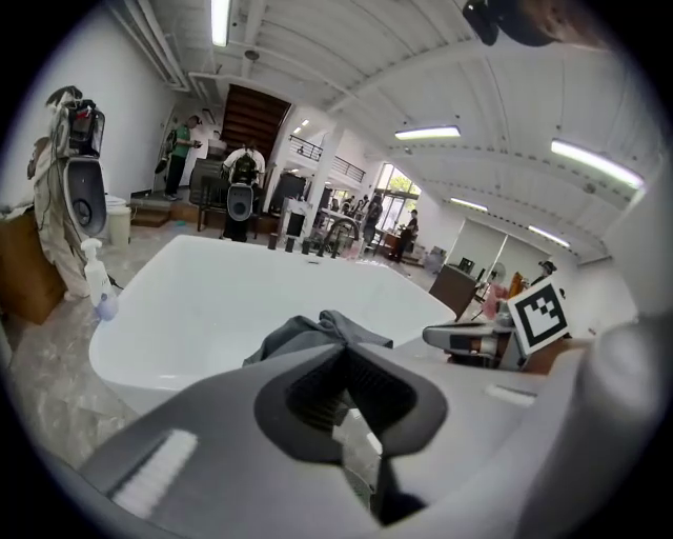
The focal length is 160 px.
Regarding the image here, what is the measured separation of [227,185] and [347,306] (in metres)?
2.42

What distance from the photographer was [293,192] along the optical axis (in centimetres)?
299.8

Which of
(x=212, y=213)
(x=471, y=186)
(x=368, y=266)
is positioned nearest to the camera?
(x=368, y=266)

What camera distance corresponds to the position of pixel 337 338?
0.985ft

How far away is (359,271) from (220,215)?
263.8 centimetres

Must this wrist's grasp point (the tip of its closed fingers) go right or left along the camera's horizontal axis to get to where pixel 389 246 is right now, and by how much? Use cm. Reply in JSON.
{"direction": "right", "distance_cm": 154.6}

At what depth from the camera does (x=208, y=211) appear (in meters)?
2.15

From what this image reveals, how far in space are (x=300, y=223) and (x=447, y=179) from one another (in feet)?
13.75

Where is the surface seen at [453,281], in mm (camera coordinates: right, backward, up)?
(1339, -1644, -166)

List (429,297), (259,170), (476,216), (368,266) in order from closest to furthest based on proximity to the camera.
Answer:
(429,297), (368,266), (259,170), (476,216)

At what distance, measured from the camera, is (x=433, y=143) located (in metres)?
2.44

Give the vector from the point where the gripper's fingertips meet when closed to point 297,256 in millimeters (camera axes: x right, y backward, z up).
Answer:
(-254, -767, 117)

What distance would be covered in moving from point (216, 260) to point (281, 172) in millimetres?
3054

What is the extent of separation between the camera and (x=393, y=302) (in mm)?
1175

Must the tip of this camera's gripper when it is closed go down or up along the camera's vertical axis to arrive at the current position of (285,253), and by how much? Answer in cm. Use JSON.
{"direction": "up", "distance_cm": 13.3}

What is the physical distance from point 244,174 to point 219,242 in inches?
61.10

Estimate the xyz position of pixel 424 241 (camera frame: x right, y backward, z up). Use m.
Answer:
(3.423, -6.009, 1.065)

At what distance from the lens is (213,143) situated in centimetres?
199.5

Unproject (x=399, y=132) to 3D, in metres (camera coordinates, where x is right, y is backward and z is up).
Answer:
(0.997, -2.127, 2.314)

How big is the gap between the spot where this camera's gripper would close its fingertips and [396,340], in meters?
0.44

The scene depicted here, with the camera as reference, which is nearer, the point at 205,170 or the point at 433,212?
the point at 205,170

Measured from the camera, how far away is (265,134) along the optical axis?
2.86m

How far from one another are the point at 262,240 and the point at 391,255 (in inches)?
143.02

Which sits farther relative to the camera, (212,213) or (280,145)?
(280,145)

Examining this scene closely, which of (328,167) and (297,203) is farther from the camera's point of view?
(328,167)

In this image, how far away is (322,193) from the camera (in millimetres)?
3103

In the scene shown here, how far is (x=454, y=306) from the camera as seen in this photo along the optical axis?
1.61 m
